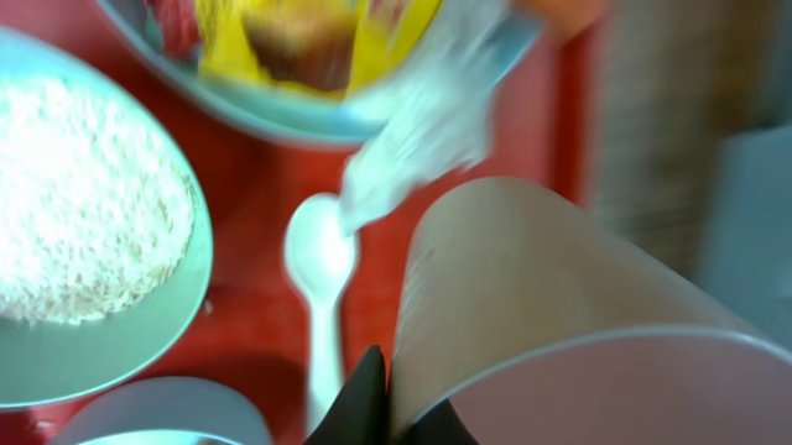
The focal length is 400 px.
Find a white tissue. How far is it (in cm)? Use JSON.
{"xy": [430, 103], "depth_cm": 12.9}
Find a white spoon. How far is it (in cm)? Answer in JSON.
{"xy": [319, 252], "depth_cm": 18.2}
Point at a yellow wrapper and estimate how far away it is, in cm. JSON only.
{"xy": [380, 25], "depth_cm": 9.8}
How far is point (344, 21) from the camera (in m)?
0.098
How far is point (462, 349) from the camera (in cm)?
5.9
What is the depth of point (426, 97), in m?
0.129
